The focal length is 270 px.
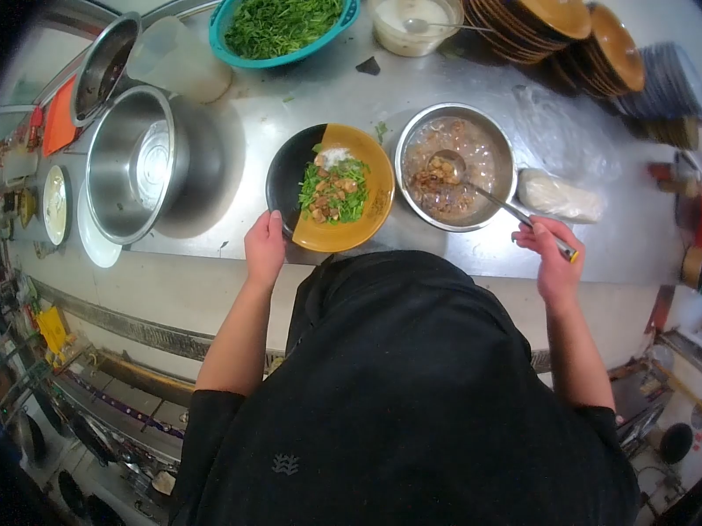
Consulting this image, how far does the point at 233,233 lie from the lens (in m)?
0.541

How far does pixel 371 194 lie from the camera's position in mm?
475

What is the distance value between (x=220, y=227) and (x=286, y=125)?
0.835 ft

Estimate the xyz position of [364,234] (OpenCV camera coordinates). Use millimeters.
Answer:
(22, -49, 461)

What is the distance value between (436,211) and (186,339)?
179.3cm

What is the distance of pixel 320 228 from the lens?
18.48 inches

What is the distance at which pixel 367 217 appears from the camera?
0.472 metres

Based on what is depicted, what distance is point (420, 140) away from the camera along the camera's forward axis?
44.3 centimetres

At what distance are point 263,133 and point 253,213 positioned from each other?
169mm

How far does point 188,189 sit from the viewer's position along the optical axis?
516 mm

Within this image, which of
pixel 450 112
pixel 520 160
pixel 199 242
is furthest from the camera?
pixel 199 242

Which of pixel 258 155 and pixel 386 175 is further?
pixel 258 155

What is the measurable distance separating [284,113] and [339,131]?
0.150 m

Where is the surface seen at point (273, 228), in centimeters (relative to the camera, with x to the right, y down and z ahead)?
(-13.3, -5.9, 44.3)

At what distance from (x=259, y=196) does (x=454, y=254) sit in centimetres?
42.4

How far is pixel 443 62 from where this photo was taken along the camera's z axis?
0.429 m

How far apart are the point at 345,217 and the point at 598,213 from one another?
2.040ft

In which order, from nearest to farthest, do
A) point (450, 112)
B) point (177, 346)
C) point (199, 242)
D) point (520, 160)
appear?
point (450, 112) < point (520, 160) < point (199, 242) < point (177, 346)

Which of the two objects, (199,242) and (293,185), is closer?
(293,185)

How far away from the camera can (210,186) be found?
514 millimetres

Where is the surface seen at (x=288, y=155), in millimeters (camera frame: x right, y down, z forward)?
(-112, -187, 438)

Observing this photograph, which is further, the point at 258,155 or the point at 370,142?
the point at 258,155

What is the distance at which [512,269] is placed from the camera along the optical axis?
1.816 feet
